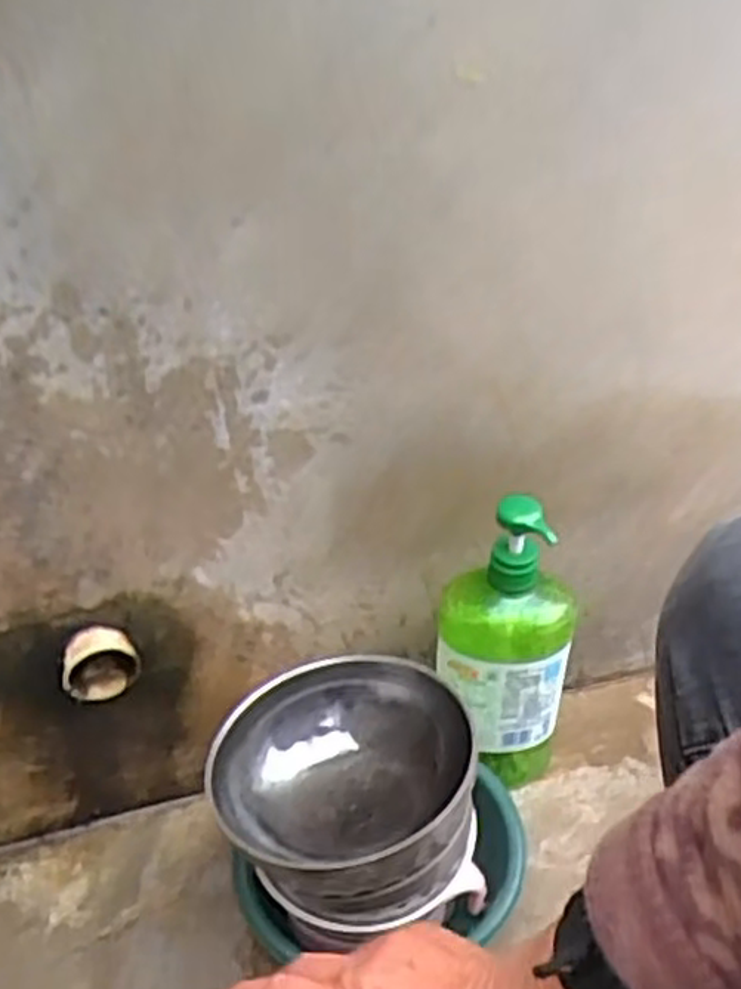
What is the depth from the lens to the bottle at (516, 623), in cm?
77.6
